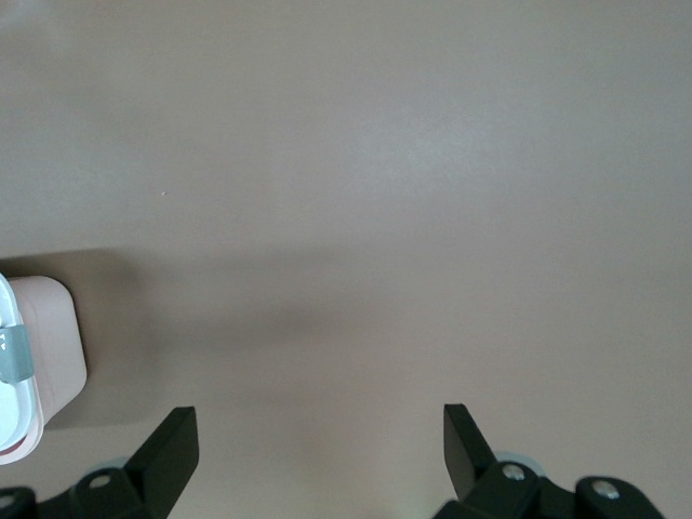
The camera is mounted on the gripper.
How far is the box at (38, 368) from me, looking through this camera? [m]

Approximately 0.514 metres.

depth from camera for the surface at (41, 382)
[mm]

Approximately 517 millimetres.

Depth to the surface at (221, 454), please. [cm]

Approximately 66.3 centimetres.

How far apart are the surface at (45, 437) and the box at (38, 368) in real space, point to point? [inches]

Approximately 9.3 inches.

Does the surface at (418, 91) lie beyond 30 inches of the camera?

No.

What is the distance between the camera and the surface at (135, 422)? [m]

Approximately 0.658 metres.

